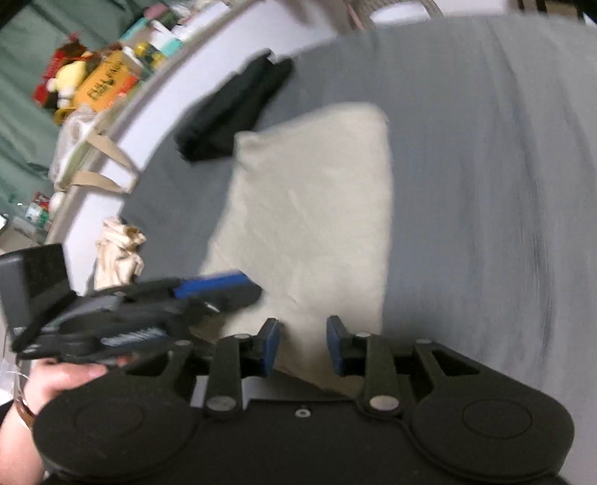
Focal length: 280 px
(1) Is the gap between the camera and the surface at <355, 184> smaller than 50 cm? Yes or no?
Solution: Yes.
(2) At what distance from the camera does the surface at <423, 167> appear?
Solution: 19.5 cm.
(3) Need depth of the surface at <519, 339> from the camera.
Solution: 11.6 cm.
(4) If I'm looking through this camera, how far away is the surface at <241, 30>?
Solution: 78.4 cm.
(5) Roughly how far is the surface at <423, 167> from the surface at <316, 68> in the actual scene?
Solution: 34.5 cm.
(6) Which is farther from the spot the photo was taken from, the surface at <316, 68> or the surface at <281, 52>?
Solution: The surface at <281, 52>.
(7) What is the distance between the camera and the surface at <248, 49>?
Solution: 83.4 cm.
